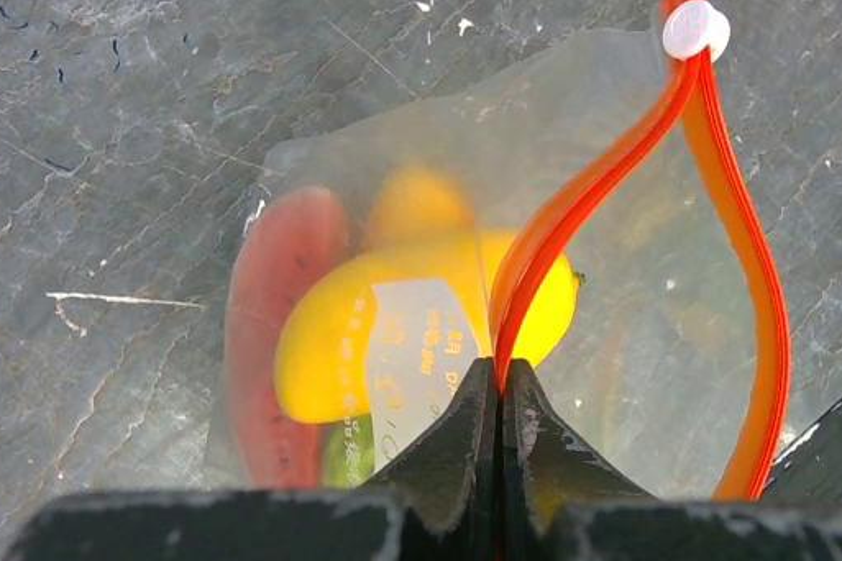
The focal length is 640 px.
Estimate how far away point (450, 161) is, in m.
0.36
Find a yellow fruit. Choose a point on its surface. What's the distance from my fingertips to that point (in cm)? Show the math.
Where the fingertips would meet: at (500, 367), depth: about 14.9 cm
Yellow fruit: at (419, 204), depth: about 35.4 cm
Forward = object depth - fingertip depth = 35.4 - 14.9 = 20.5 cm
Right of the fingertips: about -4.8 cm
Down from the fingertips: about -6.3 cm
Distance = sqrt(forward^2 + right^2 + down^2) = sqrt(20.5^2 + (-4.8)^2 + (-6.3)^2) = 22.0 cm
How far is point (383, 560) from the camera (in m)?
0.03
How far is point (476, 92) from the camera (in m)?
0.37
